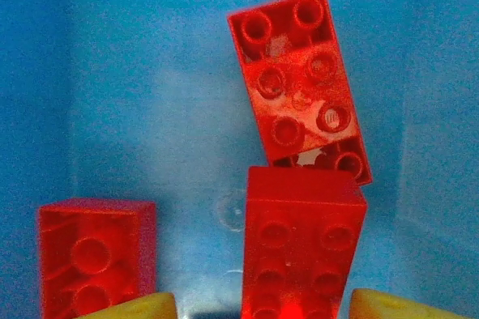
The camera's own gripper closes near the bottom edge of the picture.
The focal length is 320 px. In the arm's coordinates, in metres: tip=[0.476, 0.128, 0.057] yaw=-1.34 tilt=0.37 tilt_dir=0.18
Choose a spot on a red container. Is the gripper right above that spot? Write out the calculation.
Red container: pixel (97, 263)
Spot straight below the gripper: (263, 302)
Offset right in the image ≈ -0.054 m
Offset up in the image ≈ 0.011 m
Image right, in the arm's axes = (cos(yaw), sin(yaw)) = (cos(-1.34), sin(-1.34)) = (0.229, -0.973)
Image up, in the arm's axes = (-sin(yaw), cos(yaw)) = (0.973, 0.229)
Move = offset right · image right + offset up · image up = -0.054 · (0.229, -0.973) + 0.011 · (0.973, 0.229) = (-0.002, 0.055) m
Target = tip + move = (0.476, 0.128) + (-0.002, 0.055) = (0.474, 0.183) m
Distance to move = √((-0.002)² + 0.055²) = 0.055 m
Lined up (within 0.02 m)? 0.055 ≥ 0.02, so no
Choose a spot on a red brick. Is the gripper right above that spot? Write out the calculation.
Red brick: pixel (300, 259)
Spot straight below the gripper: (263, 302)
Offset right in the image ≈ 0.011 m
Offset up in the image ≈ 0.015 m
Image right, in the arm's axes = (cos(yaw), sin(yaw)) = (cos(-1.34), sin(-1.34)) = (0.229, -0.973)
Image up, in the arm's axes = (-sin(yaw), cos(yaw)) = (0.973, 0.229)
Move = offset right · image right + offset up · image up = 0.011 · (0.229, -0.973) + 0.015 · (0.973, 0.229) = (0.017, -0.007) m
Target = tip + move = (0.476, 0.128) + (0.017, -0.007) = (0.493, 0.121) m
Distance to move = √(0.017² + (-0.007)²) = 0.018 m
Lined up (within 0.02 m)? 0.018 < 0.02, so yes
